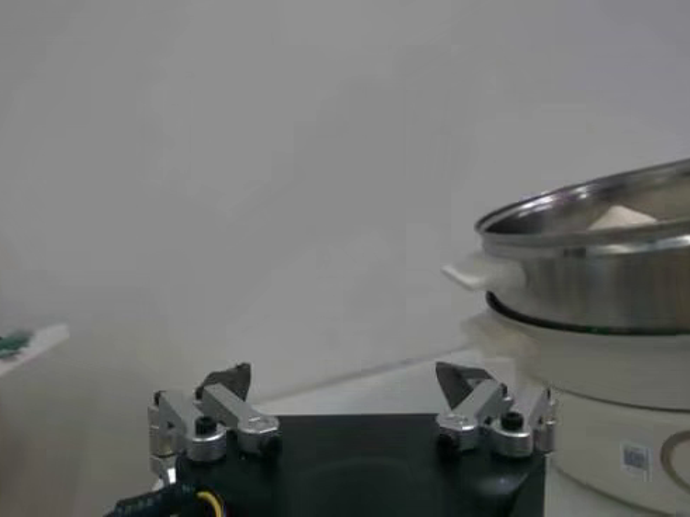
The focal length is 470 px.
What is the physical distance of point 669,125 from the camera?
687mm

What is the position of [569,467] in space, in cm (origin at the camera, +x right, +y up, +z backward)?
(17.6, -16.4, -37.0)

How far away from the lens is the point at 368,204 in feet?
2.280

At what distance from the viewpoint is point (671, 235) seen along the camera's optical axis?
0.294m

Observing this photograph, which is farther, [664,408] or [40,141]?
[40,141]

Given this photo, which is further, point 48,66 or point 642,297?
point 48,66

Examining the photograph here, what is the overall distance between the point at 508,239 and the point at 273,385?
49.1 centimetres

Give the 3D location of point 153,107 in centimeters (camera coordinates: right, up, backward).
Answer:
(-27.9, 21.9, -66.0)

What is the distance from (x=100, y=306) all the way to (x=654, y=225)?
0.715m

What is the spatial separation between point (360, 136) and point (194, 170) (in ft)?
0.818

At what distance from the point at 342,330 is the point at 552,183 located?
38.2cm

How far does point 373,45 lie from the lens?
0.658 metres

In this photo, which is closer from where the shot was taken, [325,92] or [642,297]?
[642,297]

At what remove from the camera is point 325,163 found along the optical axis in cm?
68.3

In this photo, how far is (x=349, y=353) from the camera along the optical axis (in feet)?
2.411

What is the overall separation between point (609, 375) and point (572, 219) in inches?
9.83

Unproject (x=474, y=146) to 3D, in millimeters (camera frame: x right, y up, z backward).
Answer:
(186, 161, -686)

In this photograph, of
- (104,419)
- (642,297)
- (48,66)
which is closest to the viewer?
(642,297)

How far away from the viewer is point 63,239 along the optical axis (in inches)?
27.02

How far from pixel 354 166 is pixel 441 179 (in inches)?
5.09

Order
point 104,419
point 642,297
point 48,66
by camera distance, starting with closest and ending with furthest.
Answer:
1. point 642,297
2. point 48,66
3. point 104,419

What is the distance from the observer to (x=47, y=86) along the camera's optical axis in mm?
648

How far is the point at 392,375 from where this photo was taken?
2.304 ft
